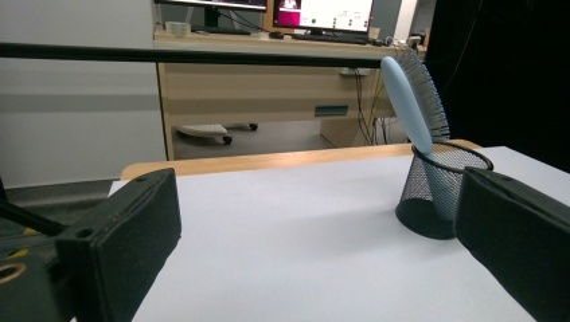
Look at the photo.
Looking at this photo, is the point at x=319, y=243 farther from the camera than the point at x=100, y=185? No
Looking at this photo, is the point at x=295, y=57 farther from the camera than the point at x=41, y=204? No
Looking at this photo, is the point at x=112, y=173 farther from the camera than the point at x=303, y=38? No
